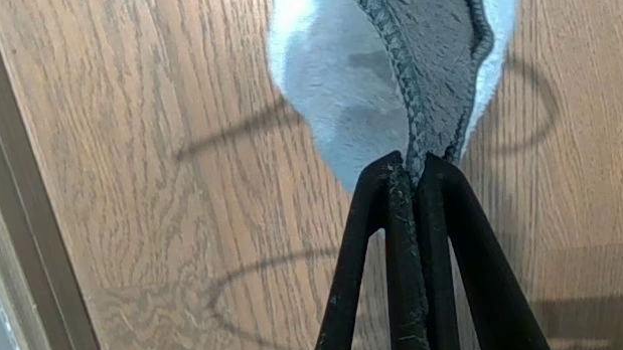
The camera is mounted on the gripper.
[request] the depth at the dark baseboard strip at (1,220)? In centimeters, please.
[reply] Approx. 45.6 centimeters.
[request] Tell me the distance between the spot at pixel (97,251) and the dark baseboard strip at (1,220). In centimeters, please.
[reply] Approx. 8.9 centimeters.
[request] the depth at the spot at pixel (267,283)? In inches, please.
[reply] Approx. 20.9 inches.
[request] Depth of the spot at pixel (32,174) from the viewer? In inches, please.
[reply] Approx. 19.5 inches.
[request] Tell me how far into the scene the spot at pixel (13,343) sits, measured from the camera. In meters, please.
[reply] Approx. 0.479 meters.
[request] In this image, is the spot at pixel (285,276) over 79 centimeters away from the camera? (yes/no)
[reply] No.
